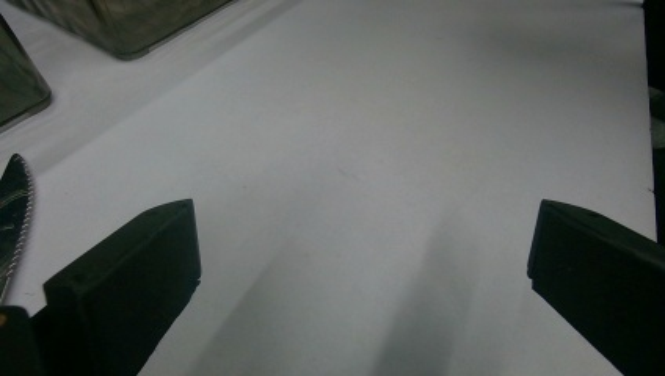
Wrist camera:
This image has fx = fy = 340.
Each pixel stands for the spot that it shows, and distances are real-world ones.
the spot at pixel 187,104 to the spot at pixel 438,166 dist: 12.4 centimetres.
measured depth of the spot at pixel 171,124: 15.7 centimetres.
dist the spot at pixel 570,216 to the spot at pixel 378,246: 7.0 centimetres.
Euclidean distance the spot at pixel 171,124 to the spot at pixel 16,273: 7.9 centimetres.
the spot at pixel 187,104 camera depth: 16.5 centimetres.
